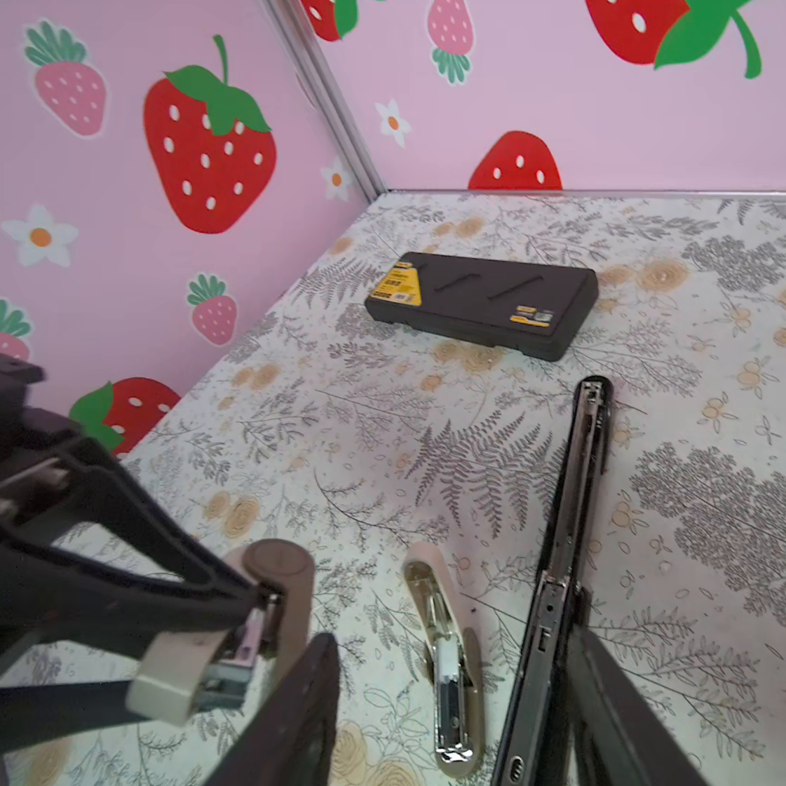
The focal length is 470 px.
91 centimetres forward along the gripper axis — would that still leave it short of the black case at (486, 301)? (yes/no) No
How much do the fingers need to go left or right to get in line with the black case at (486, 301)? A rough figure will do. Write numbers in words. Right four centimetres
